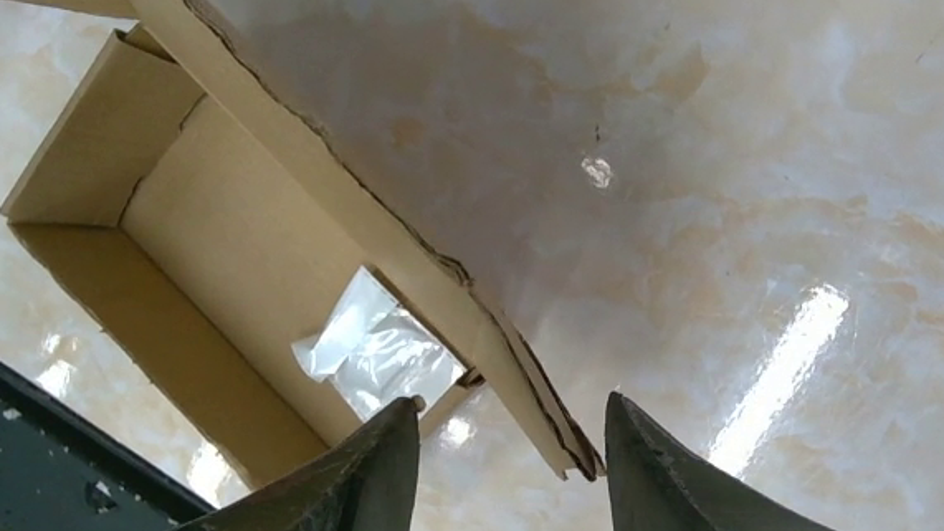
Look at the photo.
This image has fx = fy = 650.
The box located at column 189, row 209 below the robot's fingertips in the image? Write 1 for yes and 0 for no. 0.
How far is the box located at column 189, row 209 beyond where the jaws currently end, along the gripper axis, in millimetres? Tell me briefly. Looks like 149mm.
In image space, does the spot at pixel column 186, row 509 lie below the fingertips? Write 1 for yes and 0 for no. 1.
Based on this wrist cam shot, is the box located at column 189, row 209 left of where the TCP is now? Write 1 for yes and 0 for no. 1
